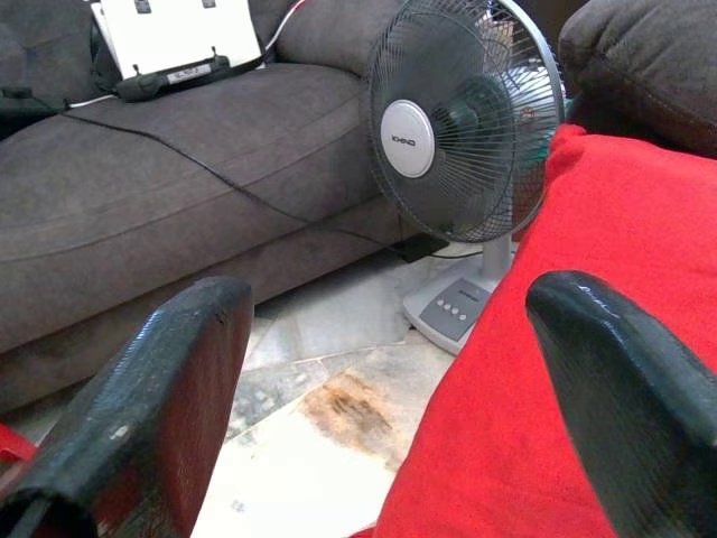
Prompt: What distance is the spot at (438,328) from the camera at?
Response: 82.6 cm

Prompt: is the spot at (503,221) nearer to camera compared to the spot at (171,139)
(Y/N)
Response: Y

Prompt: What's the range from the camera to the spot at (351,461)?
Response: 69.5 cm

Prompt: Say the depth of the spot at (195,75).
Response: 83.1 cm

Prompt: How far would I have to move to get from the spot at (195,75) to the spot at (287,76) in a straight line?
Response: 16.6 cm

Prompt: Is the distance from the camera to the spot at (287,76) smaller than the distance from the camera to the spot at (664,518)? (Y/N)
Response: N

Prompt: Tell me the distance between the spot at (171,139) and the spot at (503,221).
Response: 51.1 cm

